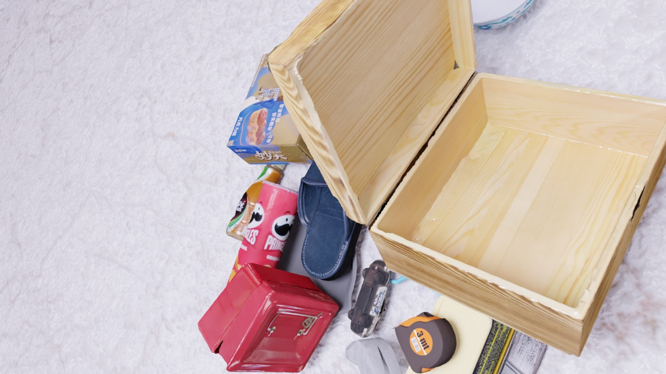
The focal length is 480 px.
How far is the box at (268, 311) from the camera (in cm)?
67.6
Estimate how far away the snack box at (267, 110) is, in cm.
83.5
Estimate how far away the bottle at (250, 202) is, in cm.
84.8
